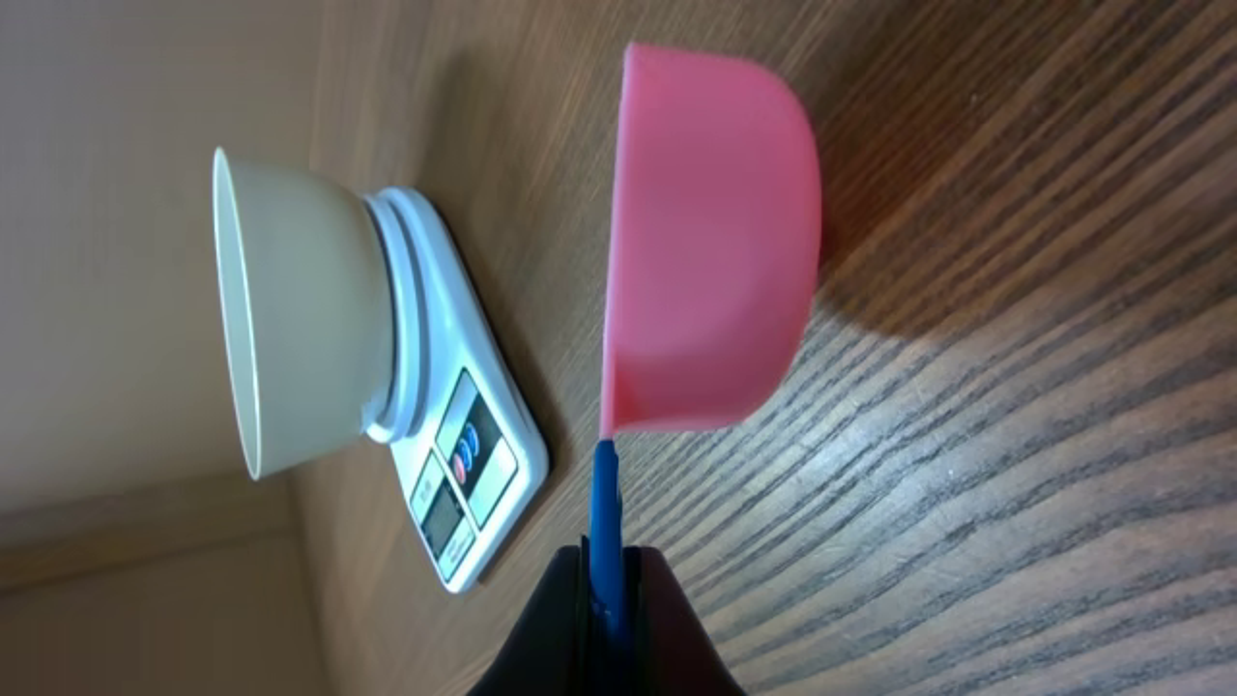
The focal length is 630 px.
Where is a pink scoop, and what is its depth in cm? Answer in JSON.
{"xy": [716, 225], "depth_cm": 9.5}
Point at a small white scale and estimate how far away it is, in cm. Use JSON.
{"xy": [457, 428], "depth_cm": 30.2}
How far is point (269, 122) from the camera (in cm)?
58.1
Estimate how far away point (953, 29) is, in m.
0.120
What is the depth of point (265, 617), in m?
0.908
